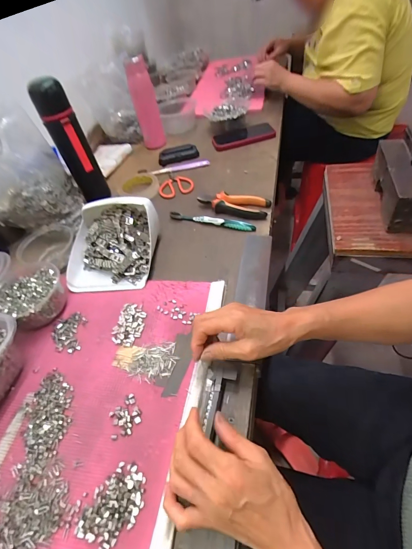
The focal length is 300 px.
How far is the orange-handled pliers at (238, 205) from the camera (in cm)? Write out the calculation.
Edge pixels: (196, 198), (269, 207)
Physical span across the view ≈ 15.3 cm
Apparent span = sqrt((269 - 196)^2 + (207 - 198)^2) = 74 px
Depth = focal length * physical span / apparent span = 300 * 15.3 / 74 = 62.0 cm
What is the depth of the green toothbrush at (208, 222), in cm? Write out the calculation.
Edge pixels: (170, 215), (256, 228)
Physical span across the view ≈ 17.6 cm
Apparent span = sqrt((256 - 170)^2 + (228 - 215)^2) = 87 px
Depth = focal length * physical span / apparent span = 300 * 17.6 / 87 = 60.7 cm
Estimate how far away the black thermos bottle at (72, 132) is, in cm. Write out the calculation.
Edge pixels: (39, 77), (97, 200)
Physical span across the view ≈ 28.7 cm
Apparent span = sqrt((97 - 39)^2 + (200 - 77)^2) = 136 px
Depth = focal length * physical span / apparent span = 300 * 28.7 / 136 = 63.3 cm
